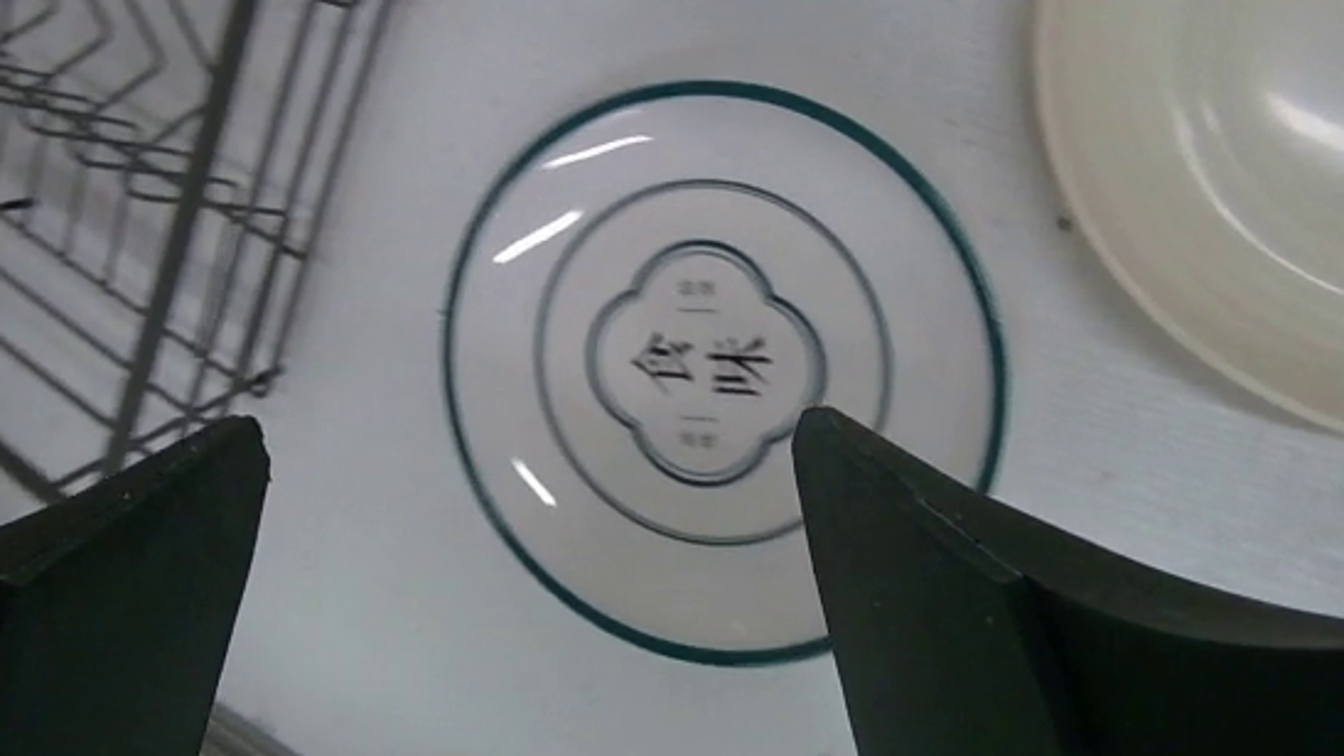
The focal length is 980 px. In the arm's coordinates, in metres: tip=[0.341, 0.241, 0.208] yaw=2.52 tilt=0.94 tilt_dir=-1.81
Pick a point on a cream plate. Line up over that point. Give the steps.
Cream plate: pixel (1222, 177)
Spot straight below the gripper: (802, 351)
Error right in the image: about 0.111 m
Error up in the image: about 0.048 m
Image right, in the arm's axes = (cos(yaw), sin(yaw)) = (cos(2.52), sin(2.52)) = (-0.813, 0.582)
Image up, in the arm's axes = (-sin(yaw), cos(yaw)) = (-0.582, -0.813)
Move = error right * image right + error up * image up = 0.111 * (-0.813, 0.582) + 0.048 * (-0.582, -0.813) = (-0.118, 0.026) m
Goal = tip + move = (0.341, 0.241) + (-0.118, 0.026) = (0.223, 0.267) m
Length of the move = sqrt((-0.118)^2 + 0.026^2) = 0.121 m
Lined up to begin with (within 0.02 m)? 0.121 >= 0.02, so no
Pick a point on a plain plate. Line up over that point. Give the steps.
Plain plate: pixel (1210, 79)
Spot straight below the gripper: (802, 351)
Error right in the image: about 0.107 m
Error up in the image: about 0.073 m
Image right, in the arm's axes = (cos(yaw), sin(yaw)) = (cos(2.52), sin(2.52)) = (-0.813, 0.582)
Image up, in the arm's axes = (-sin(yaw), cos(yaw)) = (-0.582, -0.813)
Move = error right * image right + error up * image up = 0.107 * (-0.813, 0.582) + 0.073 * (-0.582, -0.813) = (-0.129, 0.003) m
Goal = tip + move = (0.341, 0.241) + (-0.129, 0.003) = (0.212, 0.244) m
Length of the move = sqrt((-0.129)^2 + 0.003^2) = 0.129 m
Lined up to begin with (within 0.02 m)? 0.129 >= 0.02, so no
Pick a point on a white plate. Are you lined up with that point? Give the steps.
White plate: pixel (726, 369)
Spot straight below the gripper: (802, 351)
Error right in the image: about -0.025 m
Error up in the image: about -0.007 m
Image right, in the arm's axes = (cos(yaw), sin(yaw)) = (cos(2.52), sin(2.52)) = (-0.813, 0.582)
Image up, in the arm's axes = (-sin(yaw), cos(yaw)) = (-0.582, -0.813)
Move = error right * image right + error up * image up = -0.025 * (-0.813, 0.582) + (-0.007) * (-0.582, -0.813) = (0.024, -0.009) m
Goal = tip + move = (0.341, 0.241) + (0.024, -0.009) = (0.365, 0.232) m
Length of the move = sqrt(0.024^2 + (-0.009)^2) = 0.026 m
Lined up (within 0.02 m)? 0.026 >= 0.02, so no
